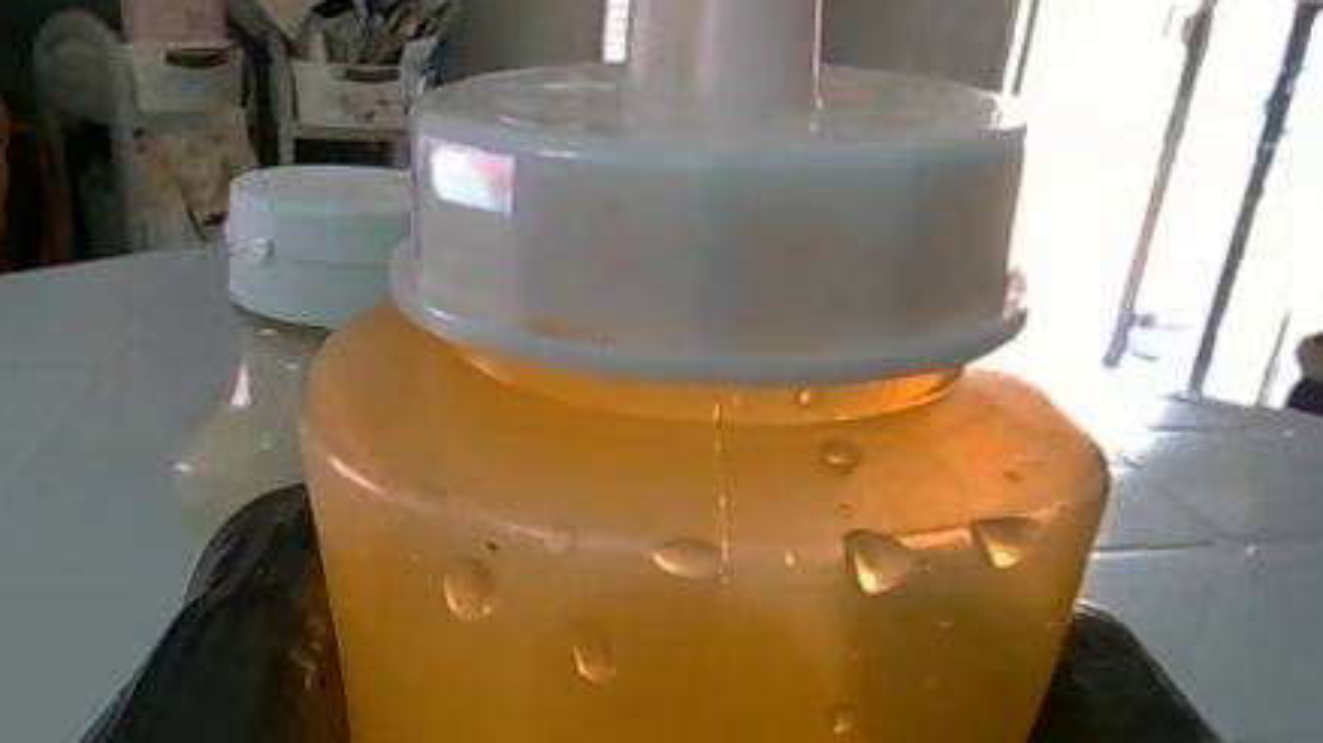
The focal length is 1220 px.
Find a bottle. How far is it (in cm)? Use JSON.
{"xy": [705, 569], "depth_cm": 5.8}
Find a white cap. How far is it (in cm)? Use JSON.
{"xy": [315, 231], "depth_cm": 16.5}
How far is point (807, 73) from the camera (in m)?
0.064
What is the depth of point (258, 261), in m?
0.169
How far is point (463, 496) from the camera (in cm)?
6.1
